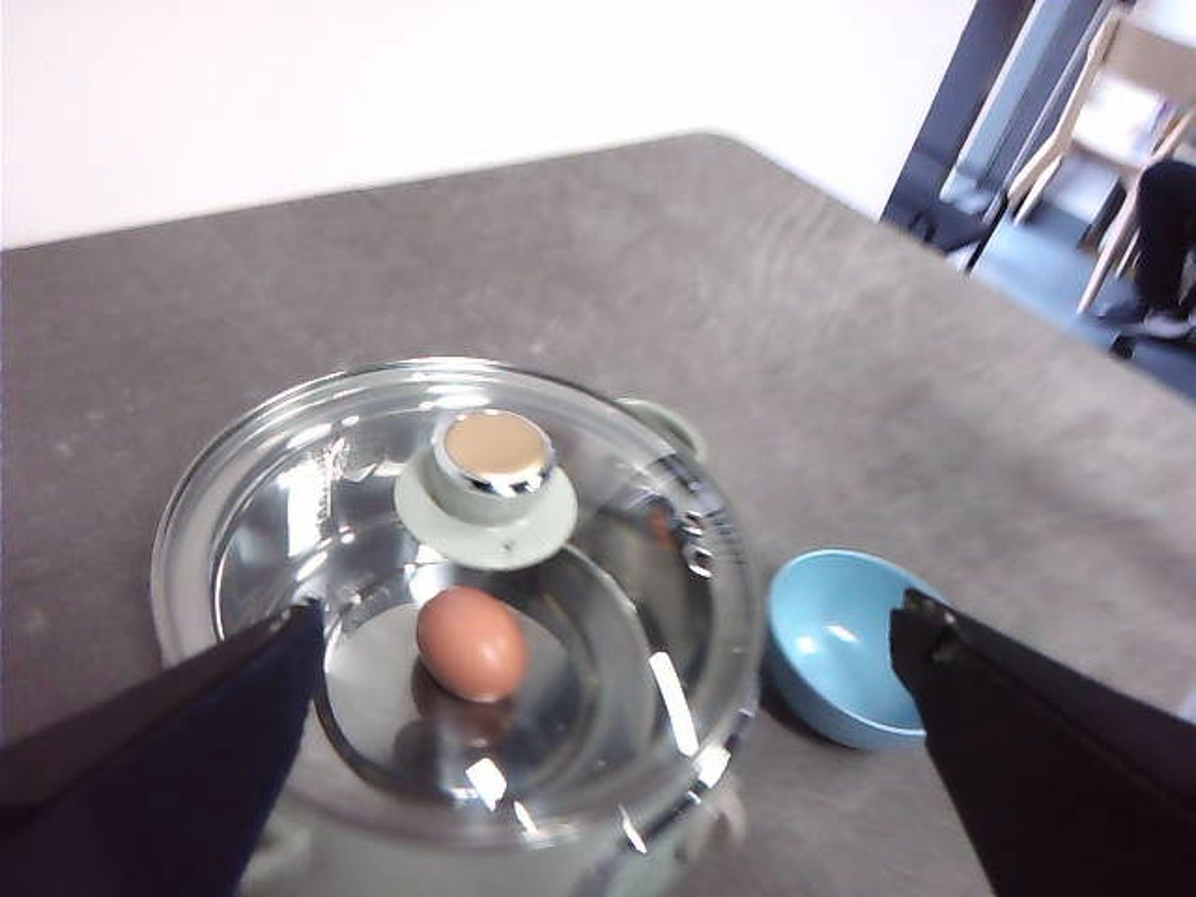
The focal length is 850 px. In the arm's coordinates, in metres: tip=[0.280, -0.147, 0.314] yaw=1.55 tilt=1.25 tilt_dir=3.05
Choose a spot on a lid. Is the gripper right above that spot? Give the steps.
Lid: pixel (492, 488)
Where the gripper would land: below the image
Error right in the image ≈ -0.024 m
Error up in the image ≈ 0.150 m
Image right, in the arm's axes = (cos(yaw), sin(yaw)) = (cos(1.55), sin(1.55)) = (0.021, 1.000)
Image up, in the arm's axes = (-sin(yaw), cos(yaw)) = (-1.000, 0.021)
Move = error right × image right + error up × image up = -0.024 × (0.021, 1.000) + 0.150 × (-1.000, 0.021) = (-0.151, -0.021) m
Goal = tip + move = (0.280, -0.147) + (-0.151, -0.021) = (0.129, -0.168) m
Distance to move = √((-0.151)² + (-0.021)²) = 0.152 m
Lined up (within 0.02 m)? 0.152 ≥ 0.02, so no
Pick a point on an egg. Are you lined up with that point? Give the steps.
Egg: pixel (471, 640)
Where the gripper would land: below the image
Error right in the image ≈ -0.024 m
Error up in the image ≈ 0.160 m
Image right, in the arm's axes = (cos(yaw), sin(yaw)) = (cos(1.55), sin(1.55)) = (0.021, 1.000)
Image up, in the arm's axes = (-sin(yaw), cos(yaw)) = (-1.000, 0.021)
Move = error right × image right + error up × image up = -0.024 × (0.021, 1.000) + 0.160 × (-1.000, 0.021) = (-0.161, -0.021) m
Goal = tip + move = (0.280, -0.147) + (-0.161, -0.021) = (0.119, -0.168) m
Distance to move = √((-0.161)² + (-0.021)²) = 0.162 m
Lined up (within 0.02 m)? 0.162 ≥ 0.02, so no
